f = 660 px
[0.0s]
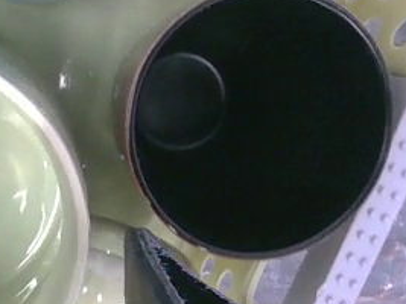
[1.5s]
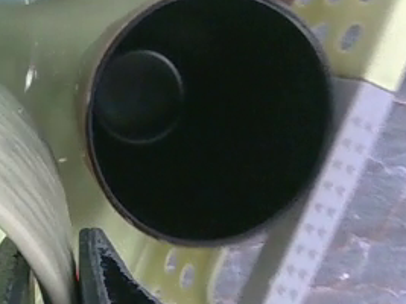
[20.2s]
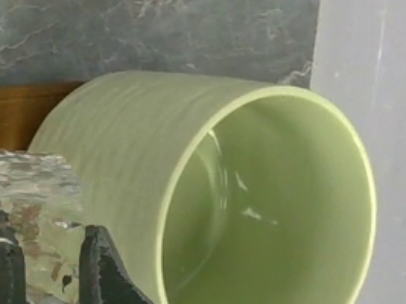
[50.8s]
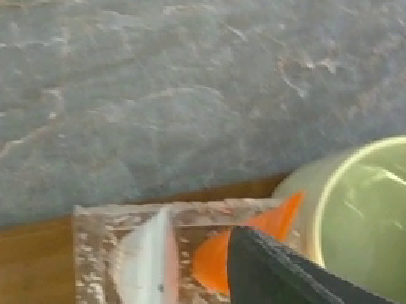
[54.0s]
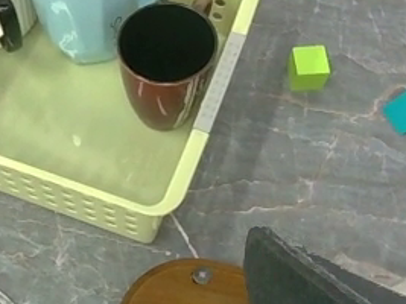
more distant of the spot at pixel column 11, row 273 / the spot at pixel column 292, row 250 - The spot at pixel column 11, row 273.
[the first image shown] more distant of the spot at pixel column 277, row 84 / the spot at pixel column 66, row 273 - The spot at pixel column 277, row 84.
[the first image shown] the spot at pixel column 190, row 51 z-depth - 0.232 metres.
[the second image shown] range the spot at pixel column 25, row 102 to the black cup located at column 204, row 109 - 0.065 metres.
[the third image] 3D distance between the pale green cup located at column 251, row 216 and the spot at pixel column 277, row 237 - 0.017 metres.
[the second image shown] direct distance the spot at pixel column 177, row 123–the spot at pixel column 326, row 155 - 0.081 metres.
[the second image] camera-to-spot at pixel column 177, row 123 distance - 0.250 metres.
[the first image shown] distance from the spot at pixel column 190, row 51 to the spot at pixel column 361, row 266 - 0.093 metres.
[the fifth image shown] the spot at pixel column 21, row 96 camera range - 0.509 metres.
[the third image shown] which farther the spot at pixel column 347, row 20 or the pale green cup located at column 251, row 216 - The spot at pixel column 347, row 20.
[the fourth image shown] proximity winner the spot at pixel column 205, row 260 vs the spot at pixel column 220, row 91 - The spot at pixel column 205, row 260.
